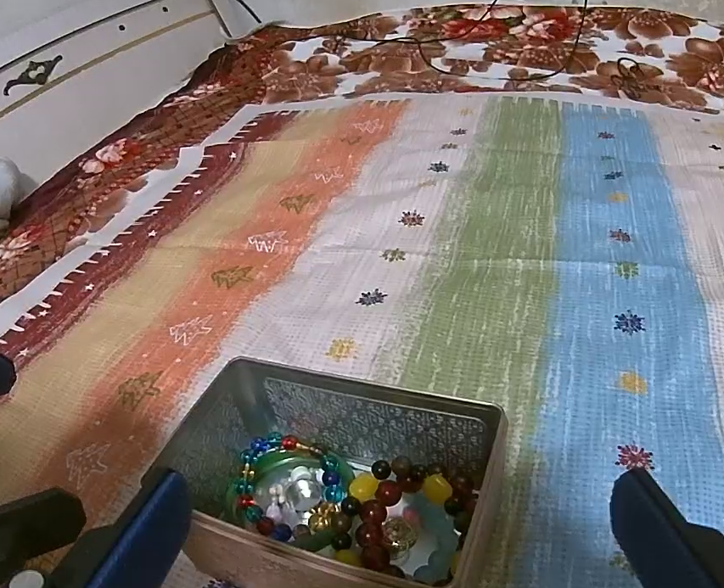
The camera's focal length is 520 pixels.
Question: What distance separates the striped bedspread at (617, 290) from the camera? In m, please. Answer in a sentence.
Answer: It's 0.358 m away.

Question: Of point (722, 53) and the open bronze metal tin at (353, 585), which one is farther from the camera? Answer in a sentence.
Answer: Point (722, 53) is more distant.

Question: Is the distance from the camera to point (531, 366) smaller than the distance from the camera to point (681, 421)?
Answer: No.

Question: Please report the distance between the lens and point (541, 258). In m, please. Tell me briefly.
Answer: 0.405 m, roughly.

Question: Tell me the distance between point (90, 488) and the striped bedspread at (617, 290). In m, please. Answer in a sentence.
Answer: My estimate is 0.393 m.

